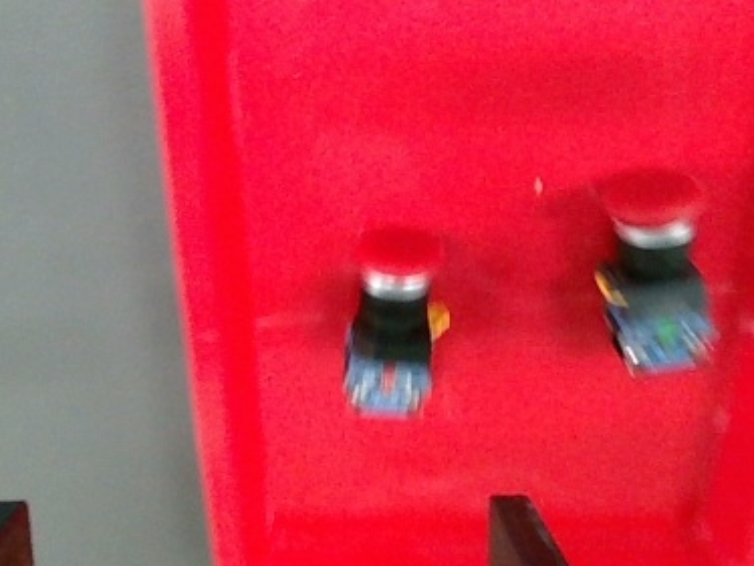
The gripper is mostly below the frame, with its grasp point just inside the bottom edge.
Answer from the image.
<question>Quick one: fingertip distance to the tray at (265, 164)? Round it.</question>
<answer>roughly 0.19m</answer>
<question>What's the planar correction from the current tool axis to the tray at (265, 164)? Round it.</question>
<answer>0.01m to the left and 0.09m up</answer>
